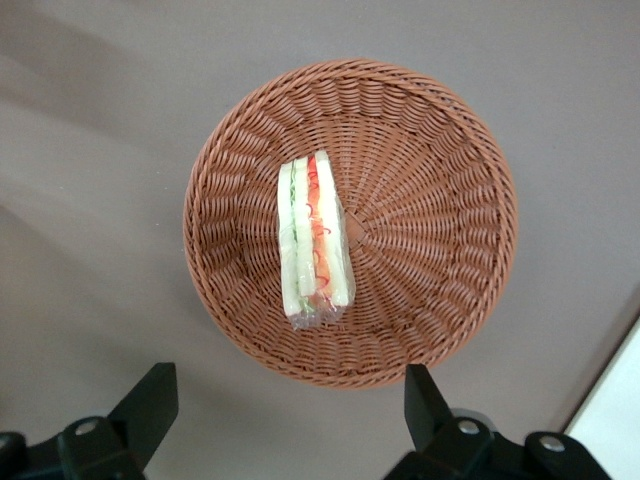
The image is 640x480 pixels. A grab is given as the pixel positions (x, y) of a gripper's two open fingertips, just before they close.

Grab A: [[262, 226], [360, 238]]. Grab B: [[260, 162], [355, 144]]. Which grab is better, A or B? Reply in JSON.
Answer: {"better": "A", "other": "slips"}

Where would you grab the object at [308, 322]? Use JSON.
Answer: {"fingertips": [[266, 239], [355, 227]]}

